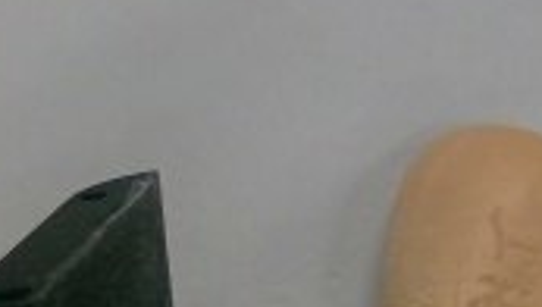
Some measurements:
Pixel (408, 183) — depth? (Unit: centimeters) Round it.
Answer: 18 cm
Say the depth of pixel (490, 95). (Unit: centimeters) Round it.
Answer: 21 cm
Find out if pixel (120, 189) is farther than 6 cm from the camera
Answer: yes
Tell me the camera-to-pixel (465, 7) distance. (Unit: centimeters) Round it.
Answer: 22 cm
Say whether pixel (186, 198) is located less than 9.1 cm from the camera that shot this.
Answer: no
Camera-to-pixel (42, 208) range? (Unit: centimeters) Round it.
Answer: 20 cm
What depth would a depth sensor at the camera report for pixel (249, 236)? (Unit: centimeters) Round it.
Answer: 19 cm
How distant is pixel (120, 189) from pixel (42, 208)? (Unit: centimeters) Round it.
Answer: 10 cm
